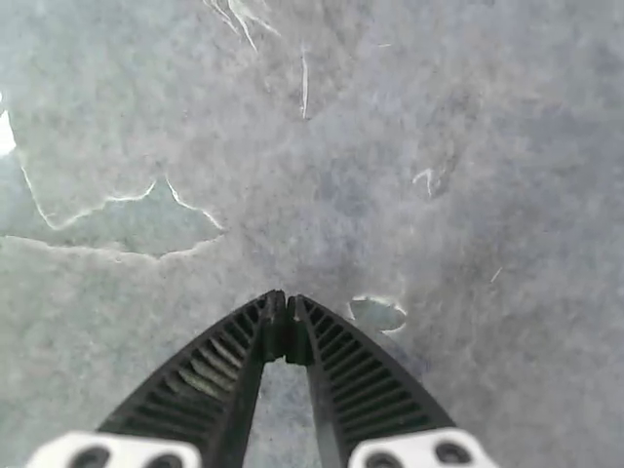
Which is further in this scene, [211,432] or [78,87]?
[78,87]

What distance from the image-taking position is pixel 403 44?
0.16 m

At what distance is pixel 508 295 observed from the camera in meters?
0.14

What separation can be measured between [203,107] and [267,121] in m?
0.02

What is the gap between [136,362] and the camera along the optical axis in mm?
144

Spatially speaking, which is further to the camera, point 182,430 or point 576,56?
point 576,56

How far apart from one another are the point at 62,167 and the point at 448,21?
0.484 ft

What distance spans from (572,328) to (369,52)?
0.11 metres

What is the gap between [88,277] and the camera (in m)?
0.15

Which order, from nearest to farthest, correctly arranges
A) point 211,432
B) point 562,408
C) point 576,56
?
point 211,432, point 562,408, point 576,56

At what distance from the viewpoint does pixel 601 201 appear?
140 mm

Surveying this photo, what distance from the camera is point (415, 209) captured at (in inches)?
5.72

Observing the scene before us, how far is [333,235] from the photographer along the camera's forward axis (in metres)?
0.15

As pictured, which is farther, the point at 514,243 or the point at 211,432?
the point at 514,243

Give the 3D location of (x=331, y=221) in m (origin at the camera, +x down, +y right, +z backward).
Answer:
(-0.002, 0.008, -0.147)

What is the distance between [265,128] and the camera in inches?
6.14

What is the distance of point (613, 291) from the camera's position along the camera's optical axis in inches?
5.29

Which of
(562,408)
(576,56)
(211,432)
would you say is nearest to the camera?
(211,432)

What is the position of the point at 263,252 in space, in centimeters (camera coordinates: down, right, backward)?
(0.8, -1.4, -14.7)

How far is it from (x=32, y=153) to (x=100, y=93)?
3.3 centimetres

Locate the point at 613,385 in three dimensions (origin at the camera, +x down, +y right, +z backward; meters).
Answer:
(0.046, 0.090, -0.129)

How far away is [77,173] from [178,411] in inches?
4.30

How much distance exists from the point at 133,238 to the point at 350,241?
7.4cm
